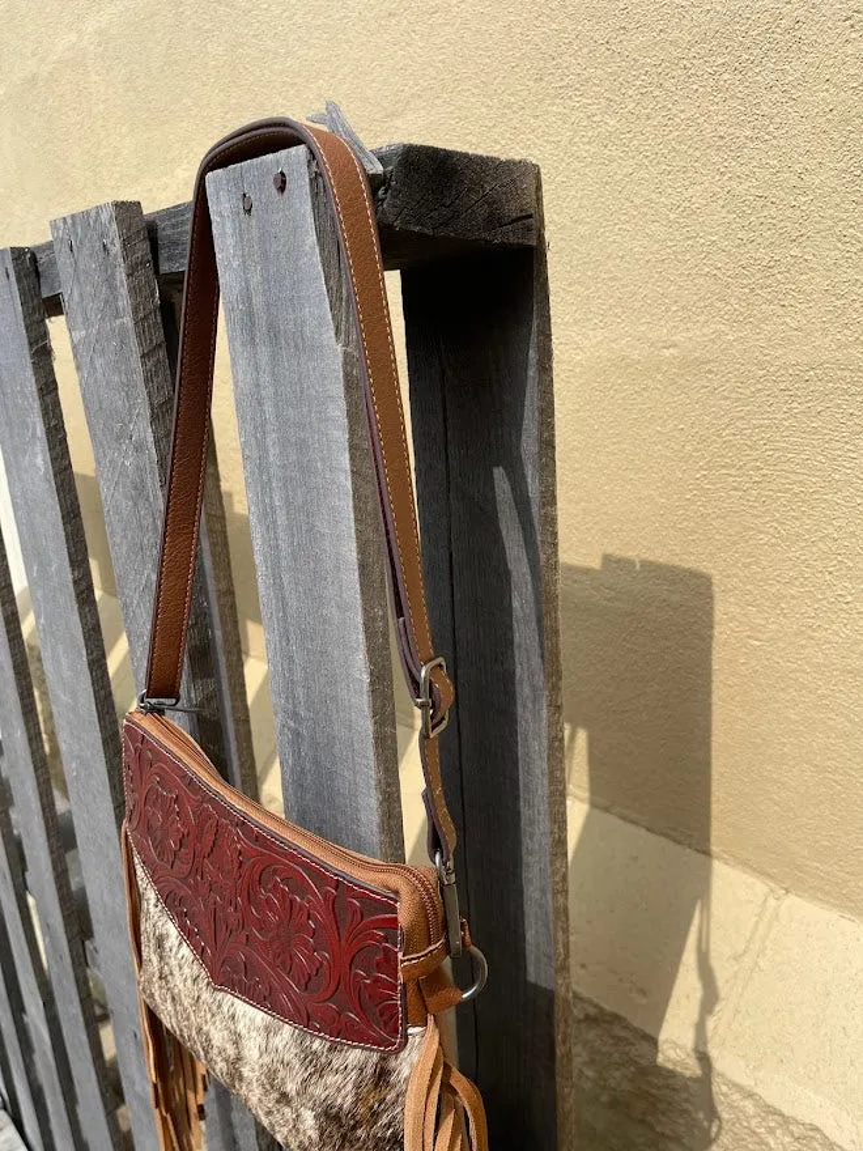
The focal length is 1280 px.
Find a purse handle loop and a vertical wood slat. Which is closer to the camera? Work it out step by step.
Purse handle loop: at (382, 438), depth ≈ 64.7 cm
Vertical wood slat: at (497, 659), depth ≈ 84.2 cm
Depths: 64.7 < 84.2
Closer to the camera: purse handle loop
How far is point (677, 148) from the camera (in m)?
1.10
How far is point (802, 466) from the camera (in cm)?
109.3
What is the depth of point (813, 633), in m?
1.13
